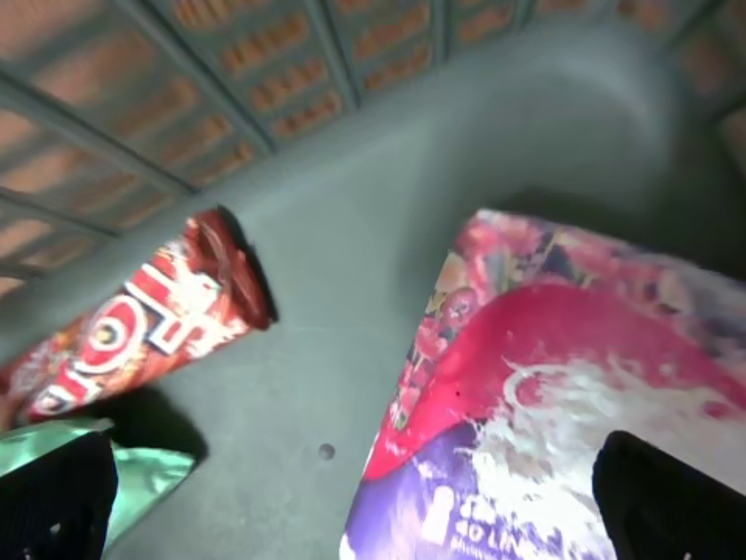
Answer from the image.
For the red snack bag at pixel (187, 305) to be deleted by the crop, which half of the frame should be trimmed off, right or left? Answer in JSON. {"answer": "left"}
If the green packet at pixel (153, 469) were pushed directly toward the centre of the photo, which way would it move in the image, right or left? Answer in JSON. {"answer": "right"}
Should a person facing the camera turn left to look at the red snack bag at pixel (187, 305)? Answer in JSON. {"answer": "no"}
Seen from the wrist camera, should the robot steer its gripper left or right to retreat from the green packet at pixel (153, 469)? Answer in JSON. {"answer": "right"}
